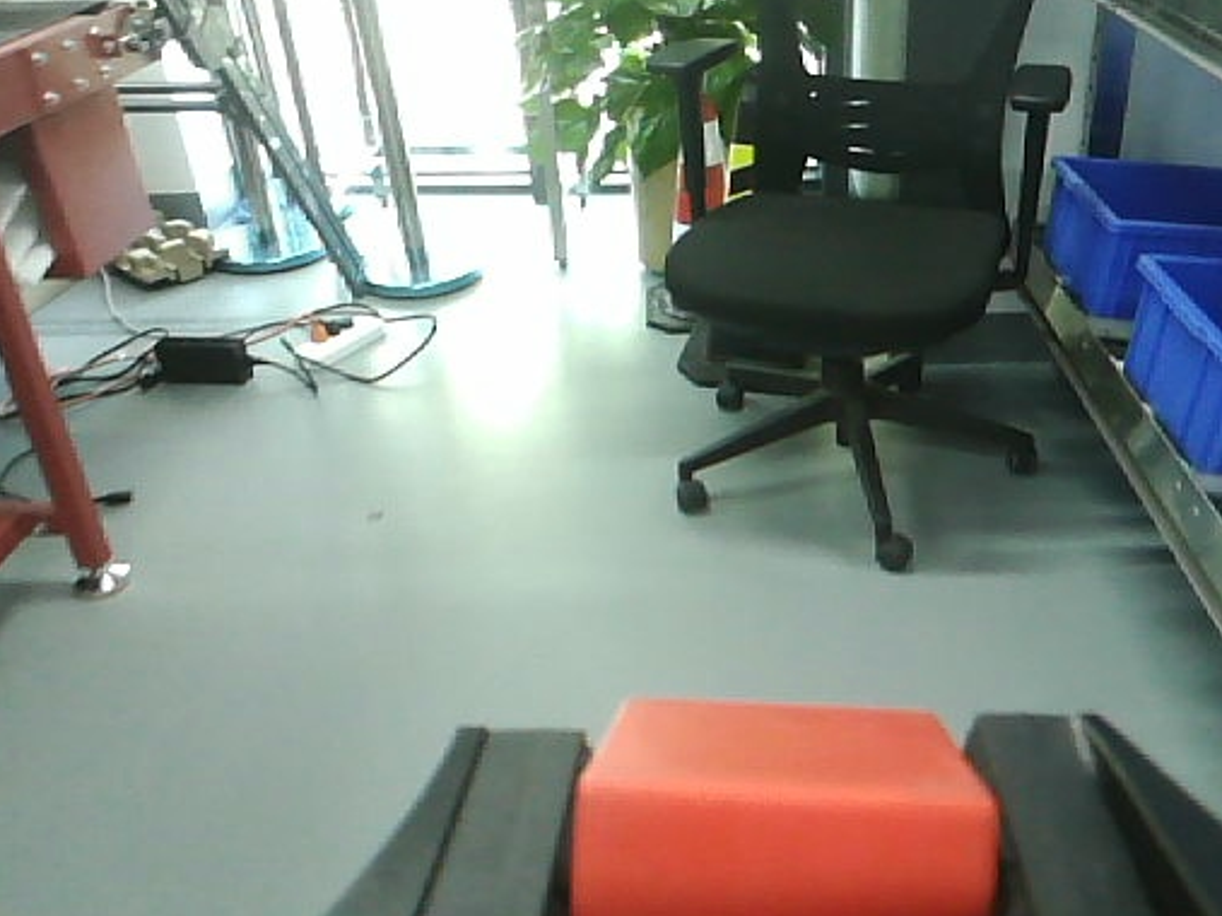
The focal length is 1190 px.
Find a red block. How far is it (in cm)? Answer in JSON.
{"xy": [789, 864], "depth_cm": 9.0}
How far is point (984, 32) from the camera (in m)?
1.937
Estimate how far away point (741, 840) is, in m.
0.090
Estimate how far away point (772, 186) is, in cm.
208.1
